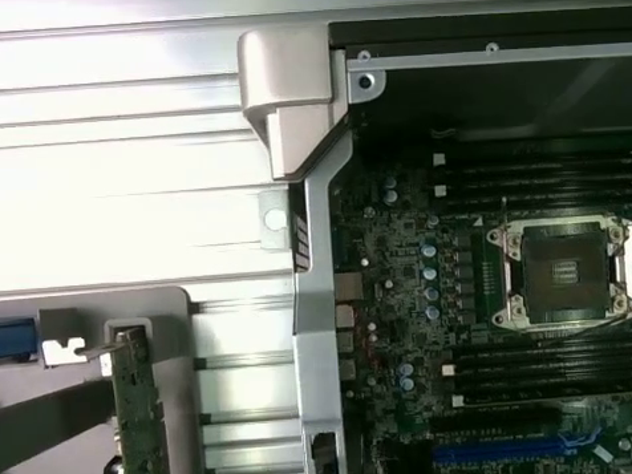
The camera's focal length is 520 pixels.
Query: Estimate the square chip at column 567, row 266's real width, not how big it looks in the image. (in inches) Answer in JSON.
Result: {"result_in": 2.3}
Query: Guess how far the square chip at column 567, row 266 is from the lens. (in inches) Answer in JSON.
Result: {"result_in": 13.9}
